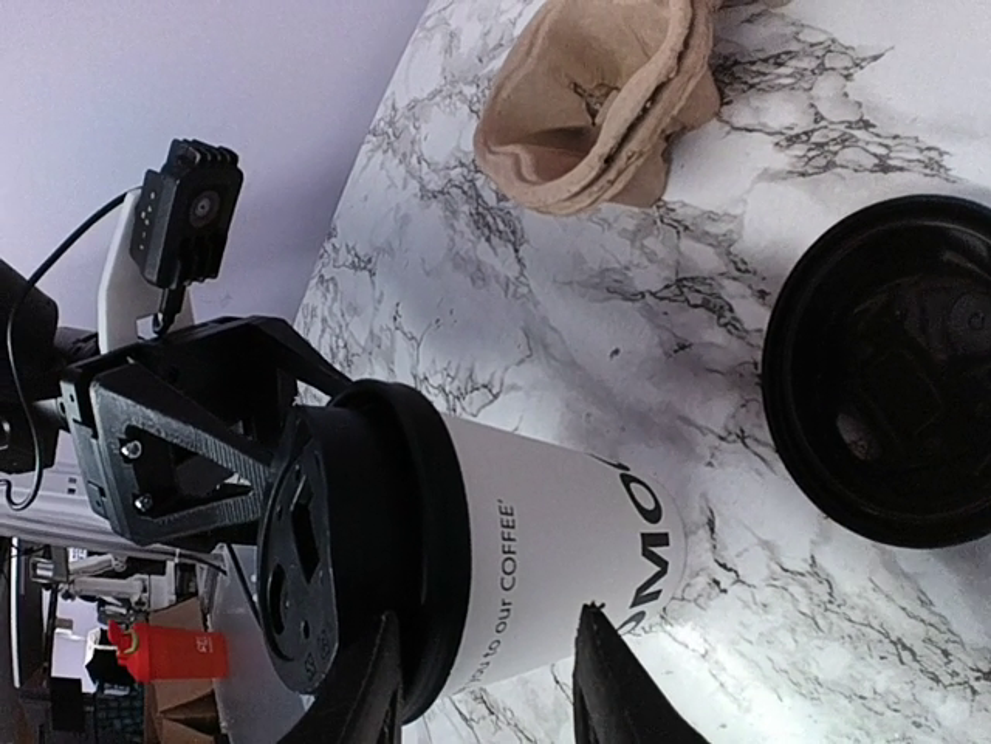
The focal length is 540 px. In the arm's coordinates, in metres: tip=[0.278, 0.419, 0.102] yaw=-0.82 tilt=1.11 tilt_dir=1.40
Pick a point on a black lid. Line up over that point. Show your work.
Black lid: at (878, 332)
Going straight down, the gripper lands at: (721, 588)
Error right in the picture: about 0.064 m
Error up in the picture: about 0.067 m
Picture right, in the arm's axes = (cos(yaw), sin(yaw)) = (cos(-0.82), sin(-0.82)) = (0.682, -0.731)
Picture up, in the arm's axes = (-sin(yaw), cos(yaw)) = (0.731, 0.682)
Move = error right * picture right + error up * picture up = 0.064 * (0.682, -0.731) + 0.067 * (0.731, 0.682) = (0.093, -0.001) m
Goal = tip + move = (0.278, 0.419) + (0.093, -0.001) = (0.371, 0.418) m
Length of the move = sqrt(0.093^2 + (-0.001)^2) = 0.093 m
Lined up to begin with (within 0.02 m)? 0.093 >= 0.02, so no
